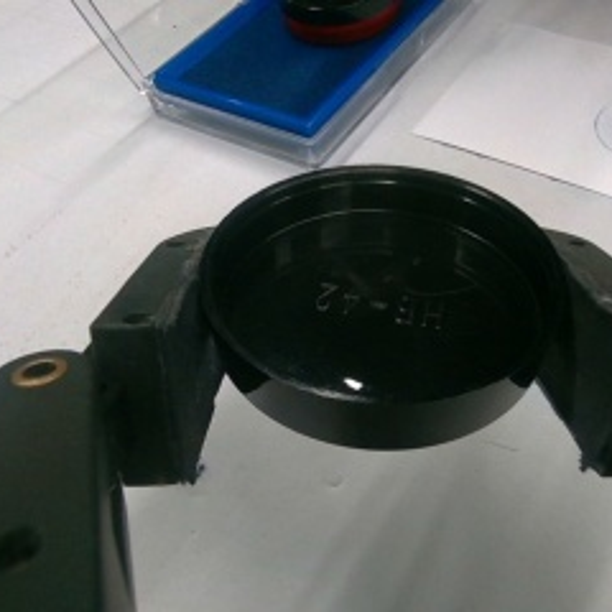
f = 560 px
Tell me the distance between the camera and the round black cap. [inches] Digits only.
4.0
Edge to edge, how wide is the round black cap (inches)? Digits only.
2.3
